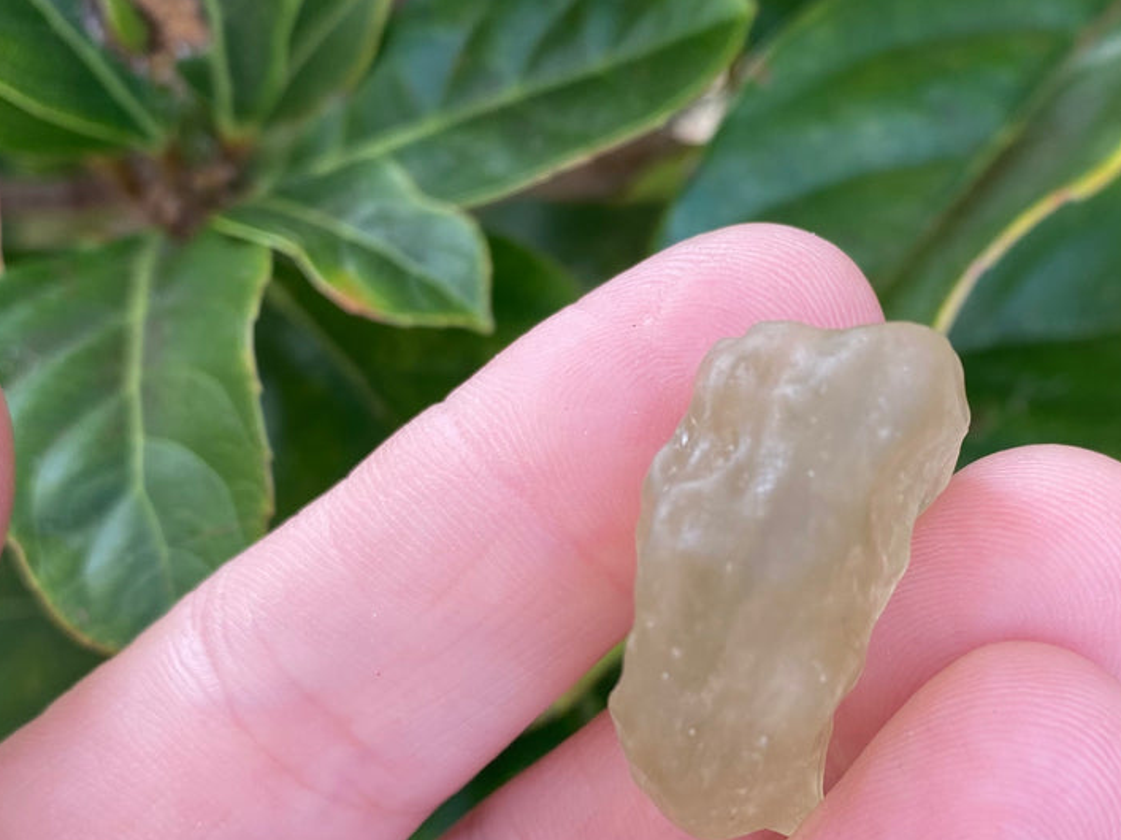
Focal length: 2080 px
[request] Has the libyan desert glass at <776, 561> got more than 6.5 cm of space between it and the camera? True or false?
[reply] true
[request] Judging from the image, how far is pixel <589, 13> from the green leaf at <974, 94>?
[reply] about 3.5 cm
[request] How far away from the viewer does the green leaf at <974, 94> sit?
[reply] about 18.1 cm
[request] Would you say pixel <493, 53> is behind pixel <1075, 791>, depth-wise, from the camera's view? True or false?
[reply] true
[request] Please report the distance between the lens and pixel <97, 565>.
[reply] about 15.5 cm
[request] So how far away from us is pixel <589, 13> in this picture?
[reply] about 17.1 cm
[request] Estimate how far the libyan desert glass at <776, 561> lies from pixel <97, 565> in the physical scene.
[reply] about 5.2 cm
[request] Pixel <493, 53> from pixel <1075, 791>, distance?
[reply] about 7.8 cm
